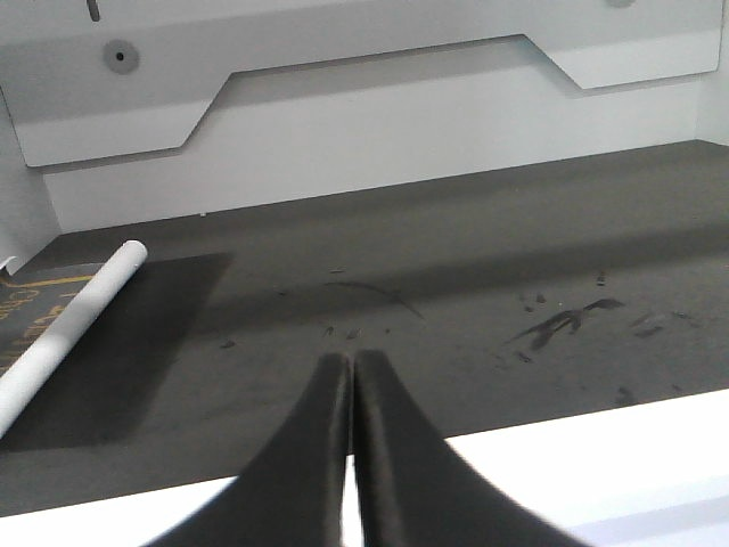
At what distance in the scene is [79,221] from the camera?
1034mm

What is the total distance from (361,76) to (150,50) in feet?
1.154

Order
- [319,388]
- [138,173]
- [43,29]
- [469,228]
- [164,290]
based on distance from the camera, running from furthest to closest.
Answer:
[138,173] > [43,29] > [469,228] > [164,290] > [319,388]

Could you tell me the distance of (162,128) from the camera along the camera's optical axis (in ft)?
3.169

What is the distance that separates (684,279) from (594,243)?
0.420 ft

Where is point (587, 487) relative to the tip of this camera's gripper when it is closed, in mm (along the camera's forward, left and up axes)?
(217, -141, -114)

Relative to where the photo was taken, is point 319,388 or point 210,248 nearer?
point 319,388

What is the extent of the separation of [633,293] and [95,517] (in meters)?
0.501

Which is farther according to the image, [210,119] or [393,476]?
[210,119]

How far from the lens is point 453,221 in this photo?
0.830m

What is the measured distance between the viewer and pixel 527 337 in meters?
0.506

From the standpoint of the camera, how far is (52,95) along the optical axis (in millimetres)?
929

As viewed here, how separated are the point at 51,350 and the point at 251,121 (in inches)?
22.40

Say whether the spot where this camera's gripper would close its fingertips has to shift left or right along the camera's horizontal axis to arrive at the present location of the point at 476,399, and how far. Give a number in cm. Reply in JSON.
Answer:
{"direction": "right", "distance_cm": 9.7}

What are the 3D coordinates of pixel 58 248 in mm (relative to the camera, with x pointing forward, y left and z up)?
(957, 494, -3)

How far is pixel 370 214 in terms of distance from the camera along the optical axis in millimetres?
910

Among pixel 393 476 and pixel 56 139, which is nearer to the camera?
pixel 393 476

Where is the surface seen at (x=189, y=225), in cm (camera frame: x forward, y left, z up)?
(98.4, 28.1, 3.9)

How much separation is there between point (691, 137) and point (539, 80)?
0.344m

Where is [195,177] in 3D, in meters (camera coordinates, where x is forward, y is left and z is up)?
(1.023, 0.282, 0.127)

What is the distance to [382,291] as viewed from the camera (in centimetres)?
63.3

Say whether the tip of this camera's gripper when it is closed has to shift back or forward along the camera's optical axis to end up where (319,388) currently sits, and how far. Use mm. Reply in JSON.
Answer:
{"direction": "back", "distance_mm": 21}

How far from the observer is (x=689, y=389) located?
16.32 inches

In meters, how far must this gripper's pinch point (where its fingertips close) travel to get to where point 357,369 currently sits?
0.014

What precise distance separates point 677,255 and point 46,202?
979 mm

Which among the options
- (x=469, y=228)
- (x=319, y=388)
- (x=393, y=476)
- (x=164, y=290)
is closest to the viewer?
(x=393, y=476)

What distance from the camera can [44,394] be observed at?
0.520 m
